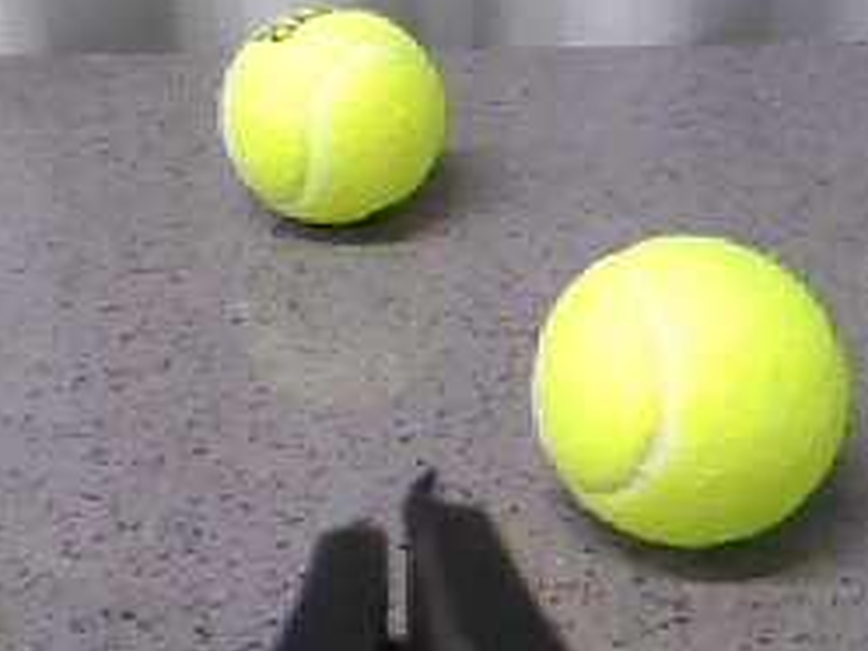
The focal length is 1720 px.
[INFO] camera-to-tennis ball located at (687, 397) distance: 35 centimeters.
[INFO] the tennis ball located at (687, 397) - width: 7 centimeters.
[INFO] the yellow ball located at (330, 106) breadth: 7 centimeters.
[INFO] the yellow ball located at (330, 106) depth value: 50 centimeters.
